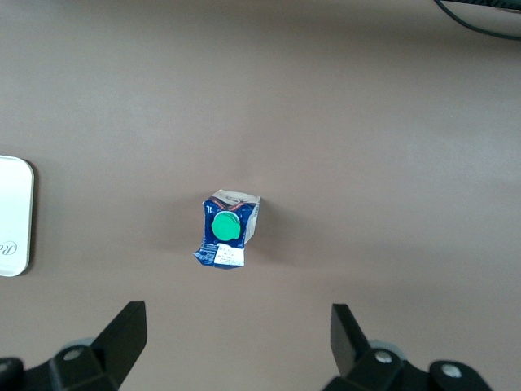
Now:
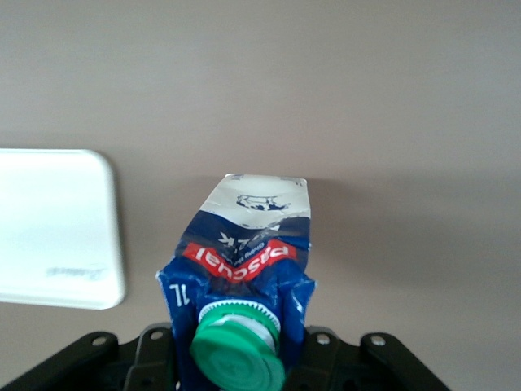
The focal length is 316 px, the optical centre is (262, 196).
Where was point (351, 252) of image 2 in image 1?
[191, 246]
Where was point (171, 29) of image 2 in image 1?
[89, 92]
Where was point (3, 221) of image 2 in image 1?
out of view
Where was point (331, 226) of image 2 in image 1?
[179, 227]
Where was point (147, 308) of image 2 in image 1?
[43, 279]
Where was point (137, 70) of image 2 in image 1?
[63, 113]
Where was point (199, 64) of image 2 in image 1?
[104, 115]
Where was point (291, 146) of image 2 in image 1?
[157, 172]
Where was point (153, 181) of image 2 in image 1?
[63, 185]
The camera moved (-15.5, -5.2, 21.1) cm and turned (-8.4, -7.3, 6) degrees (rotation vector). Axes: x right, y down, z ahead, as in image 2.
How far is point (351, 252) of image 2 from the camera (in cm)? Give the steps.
Same point in image 1: (191, 246)
Lens distortion: small
Without the rotation = (191, 246) rotated by (8.4, 7.3, -6) degrees = (236, 204)
Shift in x = 236 − 351 = -115 px
Pixels from centre = 236 − 262 = -26 px
Depth = (focal length × move right − pixels from centre × move ahead) / shift = (316 × (-15.5) − (-26) × 21.1) / (-115) = (-4898 − (-548.6)) / (-115) = -4349.4 / (-115) = 37.8 cm
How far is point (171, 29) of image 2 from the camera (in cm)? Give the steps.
Same point in image 1: (89, 92)
Lens distortion: small
Without the rotation = (89, 92) rotated by (8.4, 7.3, -6) degrees = (118, 63)
Shift in x = 118 − 171 = -53 px
Pixels from centre = 118 − 262 = -144 px
Depth = (focal length × move right − pixels from centre × move ahead) / shift = (316 × (-15.5) − (-144) × 21.1) / (-53) = (-4898 − (-3038.4)) / (-53) = -1859.6 / (-53) = 35.1 cm
